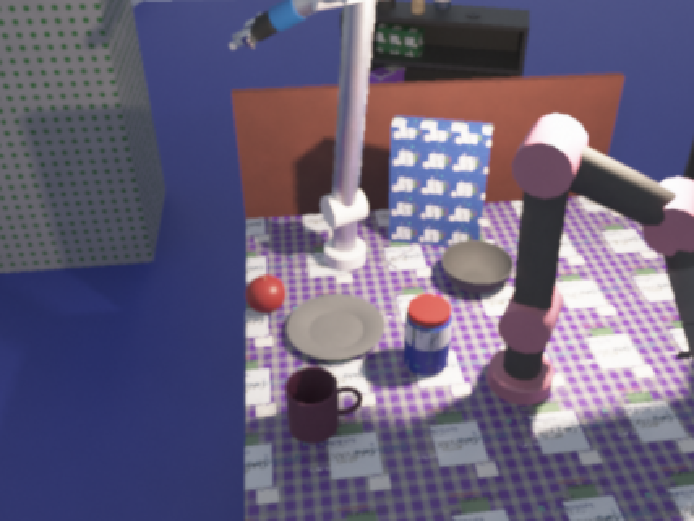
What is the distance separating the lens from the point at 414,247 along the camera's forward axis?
4.860 feet

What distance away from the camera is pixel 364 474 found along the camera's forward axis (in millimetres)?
1048

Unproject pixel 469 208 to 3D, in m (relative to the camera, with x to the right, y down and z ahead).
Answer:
(0.242, -0.103, 1.422)

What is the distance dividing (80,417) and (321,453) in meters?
1.305

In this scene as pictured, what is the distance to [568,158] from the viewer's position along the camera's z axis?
88.2 centimetres

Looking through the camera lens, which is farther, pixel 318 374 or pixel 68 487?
pixel 68 487

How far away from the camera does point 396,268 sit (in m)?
1.430

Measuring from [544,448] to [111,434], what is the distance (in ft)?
4.639

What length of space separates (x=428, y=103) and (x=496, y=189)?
0.980 ft

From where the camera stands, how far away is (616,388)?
1.167m

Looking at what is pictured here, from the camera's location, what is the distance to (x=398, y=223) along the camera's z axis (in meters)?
1.476

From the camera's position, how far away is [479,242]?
1416mm

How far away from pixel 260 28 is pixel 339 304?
65.7 cm

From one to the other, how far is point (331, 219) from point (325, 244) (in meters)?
0.092

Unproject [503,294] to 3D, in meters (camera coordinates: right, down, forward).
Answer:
(0.296, 0.064, 1.363)

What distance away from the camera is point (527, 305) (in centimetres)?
105.2

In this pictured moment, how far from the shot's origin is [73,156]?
2459mm

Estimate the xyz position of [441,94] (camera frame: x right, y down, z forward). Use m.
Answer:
(0.212, -0.368, 1.602)

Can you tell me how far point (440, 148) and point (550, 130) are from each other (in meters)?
0.457
